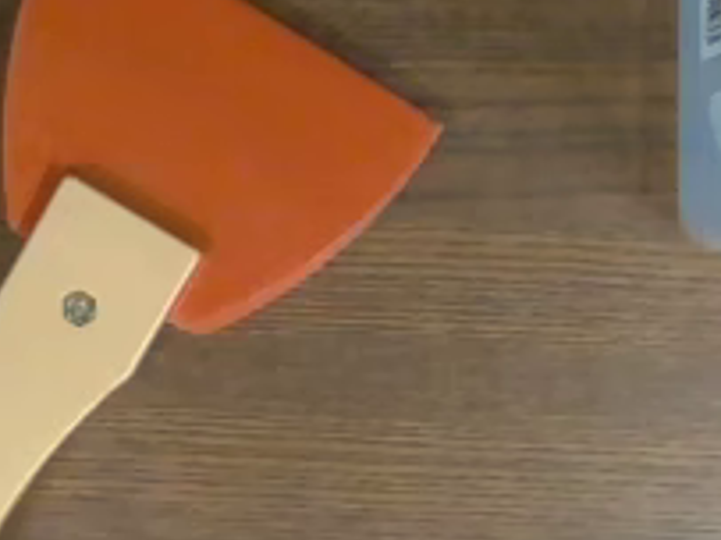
(1) distance camera the surface at (133, 254)
Solution: Close to 24.9 cm.
(2) How far off is the surface at (616, 502) from whoever took this picture?
Solution: It's about 27.7 cm away.
(3) If I'm looking through this camera, how far away is the surface at (633, 115)?
Solution: Close to 27.4 cm.
